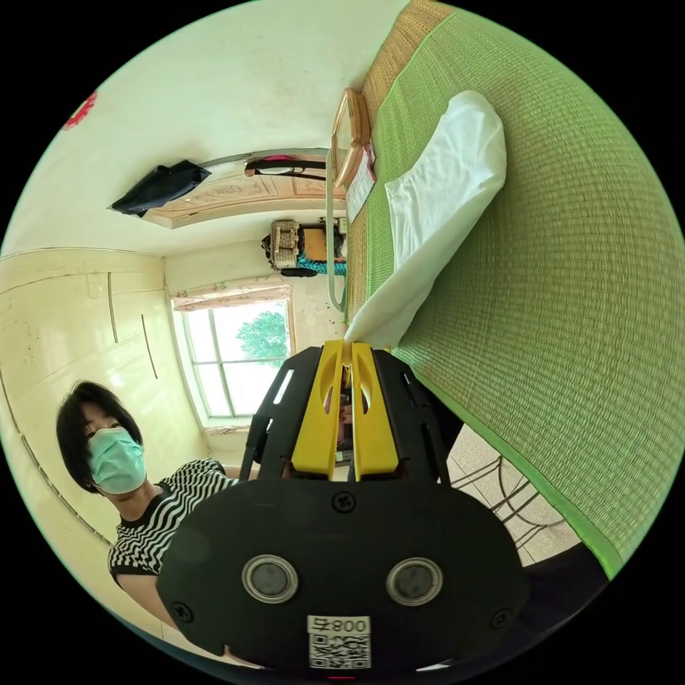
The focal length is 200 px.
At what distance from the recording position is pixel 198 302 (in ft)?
8.212

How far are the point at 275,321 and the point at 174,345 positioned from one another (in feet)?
6.077

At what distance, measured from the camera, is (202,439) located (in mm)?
3118

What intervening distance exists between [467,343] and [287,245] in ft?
6.863

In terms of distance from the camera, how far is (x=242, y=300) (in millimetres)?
2577

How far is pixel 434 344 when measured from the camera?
0.296 m

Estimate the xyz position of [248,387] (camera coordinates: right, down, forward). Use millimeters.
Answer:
(-1698, 694, 3281)

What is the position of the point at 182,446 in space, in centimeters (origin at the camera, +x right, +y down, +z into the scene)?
(-277.2, 168.1, 249.8)

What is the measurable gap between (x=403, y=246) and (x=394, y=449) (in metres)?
0.397

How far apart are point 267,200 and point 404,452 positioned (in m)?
2.087

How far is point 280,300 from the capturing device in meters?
2.696

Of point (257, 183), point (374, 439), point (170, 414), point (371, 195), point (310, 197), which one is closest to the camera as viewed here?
point (374, 439)

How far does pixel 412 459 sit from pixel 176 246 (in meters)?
3.177

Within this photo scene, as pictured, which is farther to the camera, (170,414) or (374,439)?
(170,414)

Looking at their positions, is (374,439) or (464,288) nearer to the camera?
(374,439)

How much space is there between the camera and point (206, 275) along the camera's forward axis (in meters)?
2.375

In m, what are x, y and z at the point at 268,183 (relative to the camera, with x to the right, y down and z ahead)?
(-0.559, -1.222, 1.117)

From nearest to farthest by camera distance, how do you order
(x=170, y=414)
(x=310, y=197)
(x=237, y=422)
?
(x=310, y=197) → (x=170, y=414) → (x=237, y=422)

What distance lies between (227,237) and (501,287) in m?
2.855

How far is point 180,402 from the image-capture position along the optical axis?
2673mm

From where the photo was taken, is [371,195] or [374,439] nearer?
[374,439]

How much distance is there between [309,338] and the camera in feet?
9.662

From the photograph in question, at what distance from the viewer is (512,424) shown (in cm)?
15.1
